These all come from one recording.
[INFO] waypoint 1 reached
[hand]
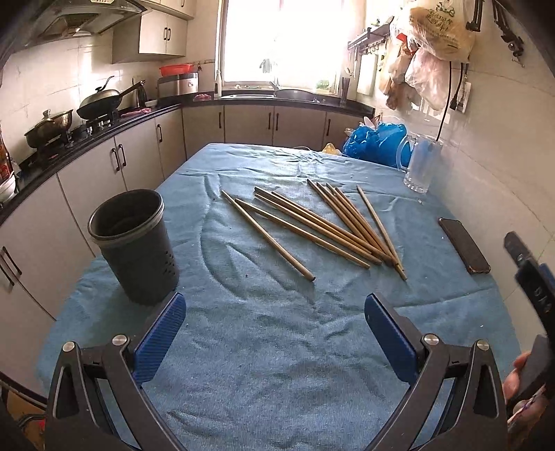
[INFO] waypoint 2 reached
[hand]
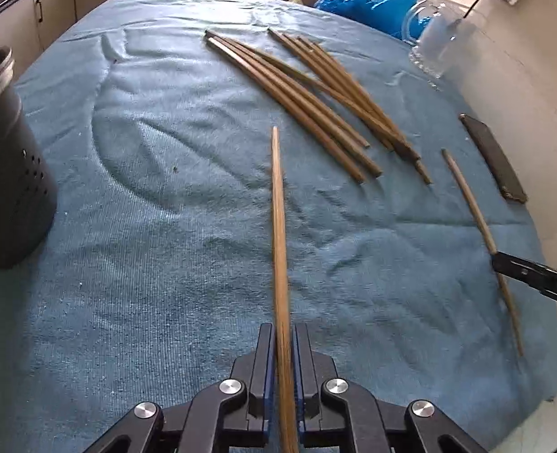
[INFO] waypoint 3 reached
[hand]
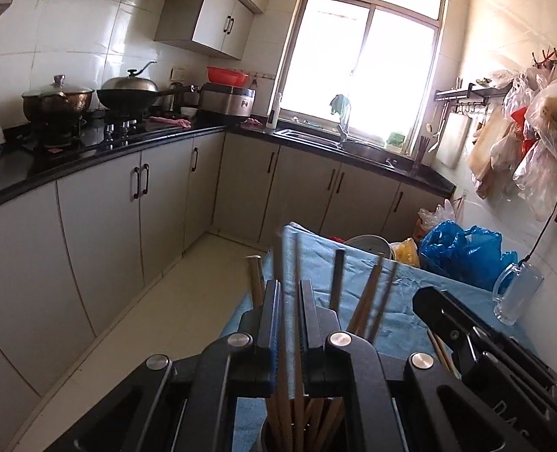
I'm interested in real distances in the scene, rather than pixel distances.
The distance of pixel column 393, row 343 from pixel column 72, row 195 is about 88 centimetres.
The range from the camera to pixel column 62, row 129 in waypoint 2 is 15 centimetres.
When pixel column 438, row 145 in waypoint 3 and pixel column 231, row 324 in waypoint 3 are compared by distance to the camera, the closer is pixel column 231, row 324 in waypoint 3.
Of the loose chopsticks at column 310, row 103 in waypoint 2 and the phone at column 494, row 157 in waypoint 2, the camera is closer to the loose chopsticks.
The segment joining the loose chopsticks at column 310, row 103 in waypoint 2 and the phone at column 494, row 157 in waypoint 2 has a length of 31 centimetres.
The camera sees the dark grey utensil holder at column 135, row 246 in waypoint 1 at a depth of 15 centimetres.
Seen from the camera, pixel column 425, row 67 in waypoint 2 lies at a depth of 42 centimetres.
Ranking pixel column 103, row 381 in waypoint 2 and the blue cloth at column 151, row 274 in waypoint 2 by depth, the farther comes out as the blue cloth at column 151, row 274 in waypoint 2.
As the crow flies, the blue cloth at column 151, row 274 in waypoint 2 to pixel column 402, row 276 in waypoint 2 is 15 centimetres.
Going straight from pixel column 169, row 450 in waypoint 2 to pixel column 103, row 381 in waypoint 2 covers 6 centimetres.
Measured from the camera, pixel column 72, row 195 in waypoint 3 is 60 centimetres away.
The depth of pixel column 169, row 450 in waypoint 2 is 5 centimetres.
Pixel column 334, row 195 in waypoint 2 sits 18 centimetres from the camera.
